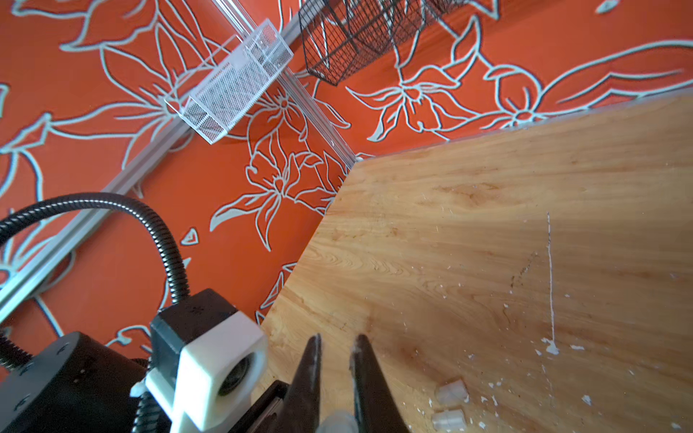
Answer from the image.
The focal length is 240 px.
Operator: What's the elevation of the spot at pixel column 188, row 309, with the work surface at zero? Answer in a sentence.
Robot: The spot at pixel column 188, row 309 is 0.321m above the work surface.
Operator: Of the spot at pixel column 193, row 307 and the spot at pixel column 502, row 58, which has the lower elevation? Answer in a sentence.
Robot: The one that's lower is the spot at pixel column 502, row 58.
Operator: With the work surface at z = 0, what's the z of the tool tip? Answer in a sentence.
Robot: The fingertips are 0.285m off the work surface.
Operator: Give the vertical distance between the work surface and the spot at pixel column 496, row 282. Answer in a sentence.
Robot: Measured up from the work surface, the spot at pixel column 496, row 282 is at 0.000m.
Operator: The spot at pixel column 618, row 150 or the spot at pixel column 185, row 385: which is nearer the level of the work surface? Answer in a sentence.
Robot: Of the spot at pixel column 618, row 150 and the spot at pixel column 185, row 385, the spot at pixel column 618, row 150 is lower.
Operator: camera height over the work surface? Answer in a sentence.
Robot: The camera is 0.361m above the work surface.
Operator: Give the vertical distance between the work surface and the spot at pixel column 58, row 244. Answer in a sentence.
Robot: Measured up from the work surface, the spot at pixel column 58, row 244 is at 0.420m.
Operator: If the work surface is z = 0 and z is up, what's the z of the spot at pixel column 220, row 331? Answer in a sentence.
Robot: Relative to the work surface, the height of the spot at pixel column 220, row 331 is 0.309m.
